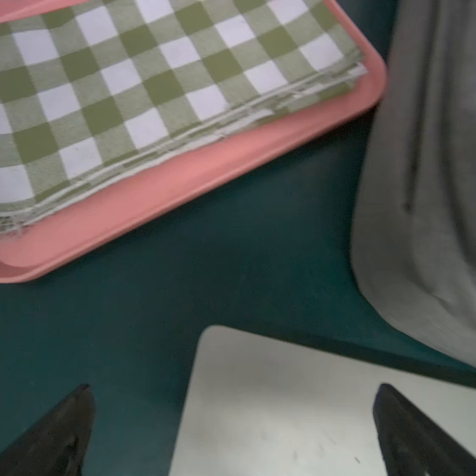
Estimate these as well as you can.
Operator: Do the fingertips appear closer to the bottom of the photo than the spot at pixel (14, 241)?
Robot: Yes.
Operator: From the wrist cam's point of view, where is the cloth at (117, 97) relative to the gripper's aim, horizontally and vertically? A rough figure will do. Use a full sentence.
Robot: Lining up the fingers on the cloth at (117, 97) means moving them 3 inches to the left and 3 inches up.
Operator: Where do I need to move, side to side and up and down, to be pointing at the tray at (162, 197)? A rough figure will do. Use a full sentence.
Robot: In the wrist camera view, aligning the jaws with the tray at (162, 197) takes a move of 2 inches to the left and 1 inch up.
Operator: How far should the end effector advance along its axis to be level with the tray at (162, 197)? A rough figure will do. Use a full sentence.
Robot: Along where the gripper points, the separation between its tips and the tray at (162, 197) is 5 inches.
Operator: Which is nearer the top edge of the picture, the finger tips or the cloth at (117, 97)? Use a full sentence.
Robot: The cloth at (117, 97) is nearer the top of the picture than the finger tips.
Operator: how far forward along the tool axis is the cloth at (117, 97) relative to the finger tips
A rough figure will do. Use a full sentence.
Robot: Moving straight along its axis, the tool tip reaches the level of the cloth at (117, 97) after 6 inches.
